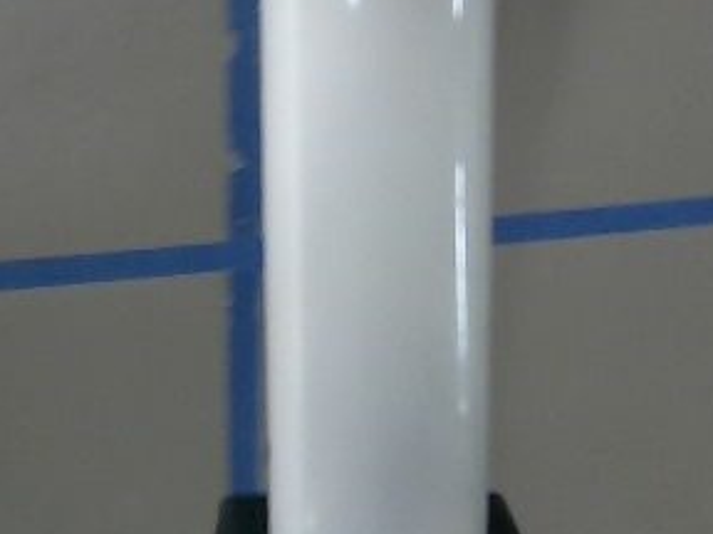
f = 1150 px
Pick the farther one: the point at 90,359 or the point at 224,21. point at 90,359
distance from camera to the point at 129,354, in centimeters? Leave out the unit. 33.3
am i right that the point at 449,179 is further from camera than the point at 30,243
Yes or no? No
